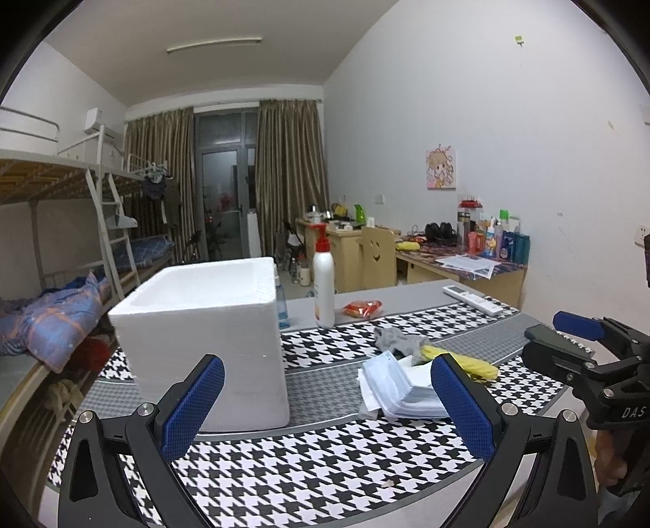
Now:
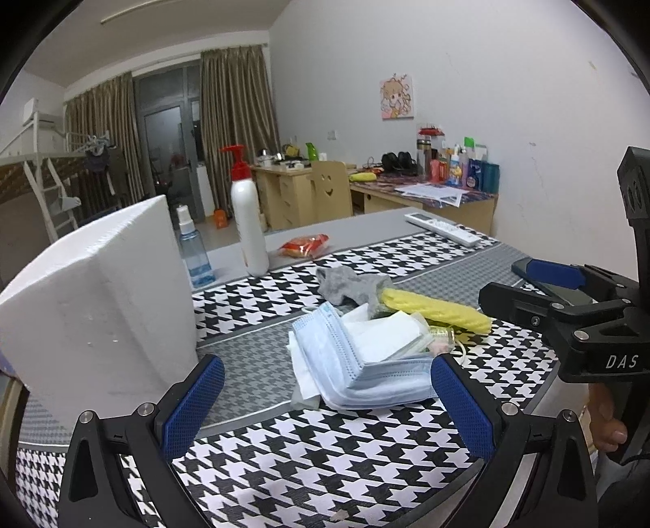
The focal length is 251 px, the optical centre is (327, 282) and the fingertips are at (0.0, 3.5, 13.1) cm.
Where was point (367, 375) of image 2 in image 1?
[414, 392]
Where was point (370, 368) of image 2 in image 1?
[417, 388]
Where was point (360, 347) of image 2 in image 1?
[410, 378]
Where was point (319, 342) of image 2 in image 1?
[382, 374]
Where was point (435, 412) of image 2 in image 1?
[453, 426]
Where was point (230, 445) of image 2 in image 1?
[312, 439]
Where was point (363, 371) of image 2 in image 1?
[412, 389]
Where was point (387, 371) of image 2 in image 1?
[426, 393]
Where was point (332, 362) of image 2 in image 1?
[391, 386]
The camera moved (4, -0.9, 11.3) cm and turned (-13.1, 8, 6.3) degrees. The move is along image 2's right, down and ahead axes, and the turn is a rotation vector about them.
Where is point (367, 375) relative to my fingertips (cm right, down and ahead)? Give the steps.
Match in image 1: (414, 392)
Lens distortion: too large to triangulate
Depth ≈ 15.2 cm
Right of the camera ≈ 2.6 cm
Down from the camera ≈ 5.9 cm
From the fingertips = (right, down, depth) - fingertips = (2.6, 5.9, 15.2) - (0.0, 3.5, 13.1) = (2.6, 2.4, 2.1) cm
Is that point where the fingertips would close? no
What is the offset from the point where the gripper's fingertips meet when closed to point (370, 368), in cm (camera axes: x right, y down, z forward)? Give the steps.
Match in image 1: (417, 388)
Lens distortion: too large to triangulate
Depth ≈ 15.1 cm
Right of the camera ≈ 2.7 cm
Down from the camera ≈ 5.5 cm
From the fingertips = (right, down, depth) - fingertips = (2.7, 5.5, 15.1) - (0.0, 3.5, 13.1) = (2.7, 2.0, 2.0) cm
Is that point where the fingertips would close? no
